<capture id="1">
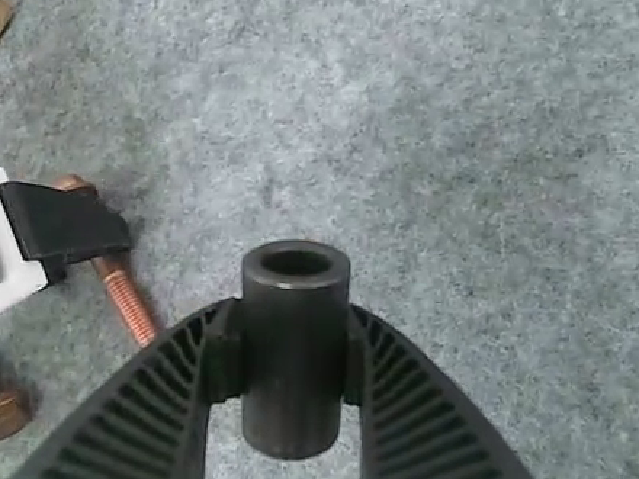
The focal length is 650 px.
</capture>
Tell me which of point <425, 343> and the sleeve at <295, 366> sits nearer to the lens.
Should be the sleeve at <295, 366>.
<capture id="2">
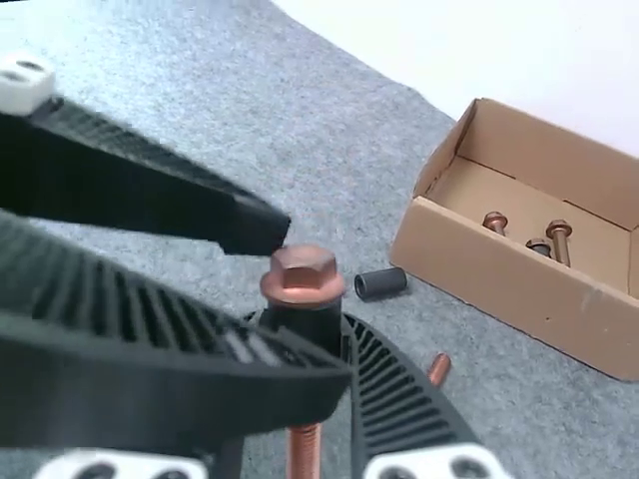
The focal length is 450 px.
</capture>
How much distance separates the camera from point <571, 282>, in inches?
About 11.2 inches.
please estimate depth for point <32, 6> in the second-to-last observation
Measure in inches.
It's roughly 11.7 inches from the lens.
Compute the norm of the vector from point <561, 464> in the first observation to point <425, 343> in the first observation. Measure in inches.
It's about 2.0 inches.
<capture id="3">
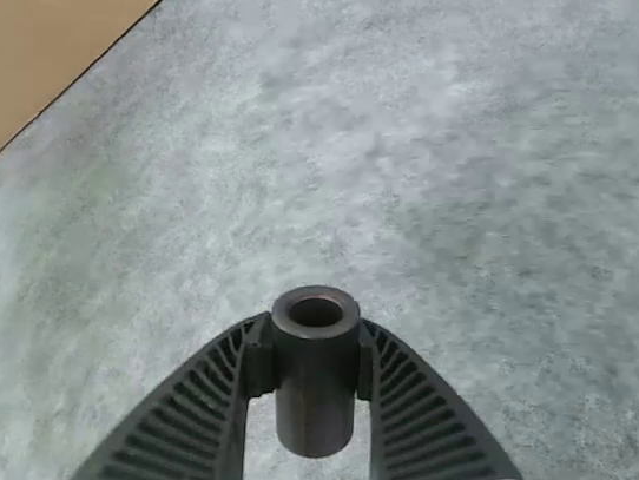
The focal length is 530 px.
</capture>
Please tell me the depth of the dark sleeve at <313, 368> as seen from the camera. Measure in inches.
It's roughly 4.6 inches from the lens.
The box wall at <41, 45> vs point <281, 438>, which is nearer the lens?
The closer one is point <281, 438>.
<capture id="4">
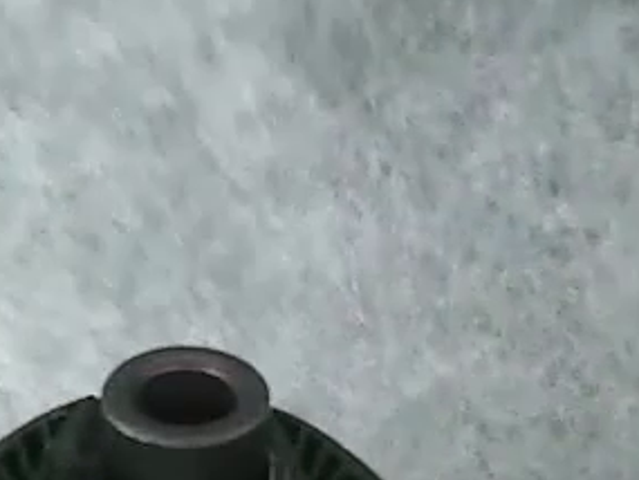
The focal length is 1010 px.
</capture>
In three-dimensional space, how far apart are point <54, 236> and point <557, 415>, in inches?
I get 4.5 inches.
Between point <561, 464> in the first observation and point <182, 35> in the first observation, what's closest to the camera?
The closer one is point <561, 464> in the first observation.
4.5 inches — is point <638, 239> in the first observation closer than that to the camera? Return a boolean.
false
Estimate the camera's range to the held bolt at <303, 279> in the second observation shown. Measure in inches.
The held bolt at <303, 279> in the second observation shown sits about 4.0 inches away.
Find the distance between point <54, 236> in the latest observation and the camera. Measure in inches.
8.3 inches or so.
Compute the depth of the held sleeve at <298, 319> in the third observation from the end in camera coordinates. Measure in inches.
Close to 4.0 inches.
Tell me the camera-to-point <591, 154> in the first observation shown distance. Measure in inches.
It's 8.2 inches away.
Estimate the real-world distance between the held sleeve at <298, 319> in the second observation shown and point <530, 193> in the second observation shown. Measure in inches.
Approximately 15.9 inches.
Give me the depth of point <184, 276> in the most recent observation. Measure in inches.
Depth: 8.4 inches.
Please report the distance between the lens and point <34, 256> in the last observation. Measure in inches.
I'd say 8.3 inches.
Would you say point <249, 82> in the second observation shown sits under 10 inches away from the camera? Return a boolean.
false
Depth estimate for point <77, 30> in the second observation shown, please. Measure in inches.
Point <77, 30> in the second observation shown sits about 19.6 inches away.
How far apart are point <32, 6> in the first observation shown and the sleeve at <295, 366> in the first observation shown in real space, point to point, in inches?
Around 10.2 inches.
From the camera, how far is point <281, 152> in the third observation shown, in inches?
It's roughly 9.8 inches from the lens.
